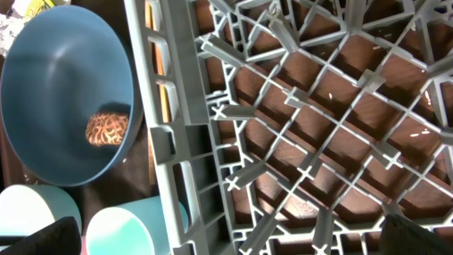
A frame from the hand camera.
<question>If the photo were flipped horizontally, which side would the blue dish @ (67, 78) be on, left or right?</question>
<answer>right</answer>
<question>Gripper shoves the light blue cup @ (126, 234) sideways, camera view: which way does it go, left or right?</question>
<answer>left</answer>
